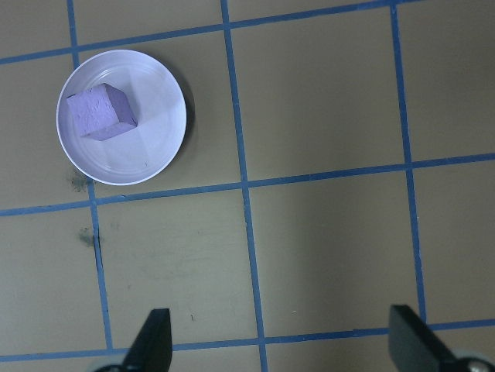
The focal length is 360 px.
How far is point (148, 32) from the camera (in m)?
0.546
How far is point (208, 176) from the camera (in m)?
0.544
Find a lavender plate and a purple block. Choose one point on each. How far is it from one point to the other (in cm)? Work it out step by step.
Lavender plate: at (158, 105), depth ~ 54.3 cm
Purple block: at (100, 112), depth ~ 49.0 cm
Difference in the image plane ~ 6.8 cm
Depth difference = 54.3 - 49.0 = 5.3 cm
Straight-line distance = sqrt(difference in the image plane**2 + depth difference**2) = sqrt(6.8**2 + 5.3**2) = 8.6 cm
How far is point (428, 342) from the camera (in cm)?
11.5
